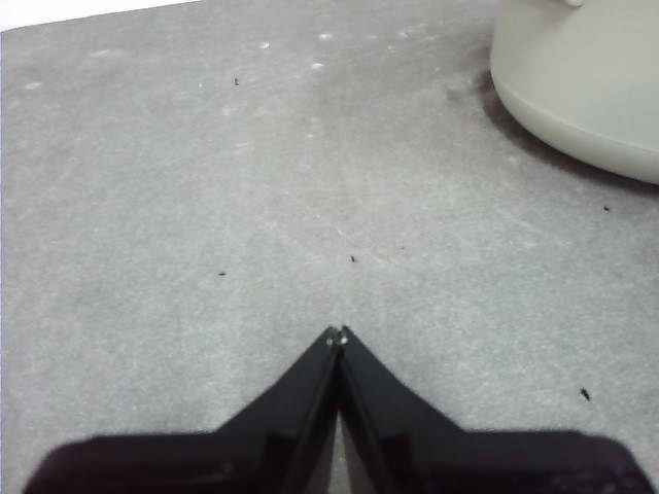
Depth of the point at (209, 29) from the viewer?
538 millimeters.
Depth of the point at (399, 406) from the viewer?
86 millimeters.
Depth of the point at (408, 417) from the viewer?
82 millimeters.
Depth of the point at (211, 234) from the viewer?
280 millimeters.
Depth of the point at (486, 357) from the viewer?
205 millimeters.
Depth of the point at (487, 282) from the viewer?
235 millimeters.
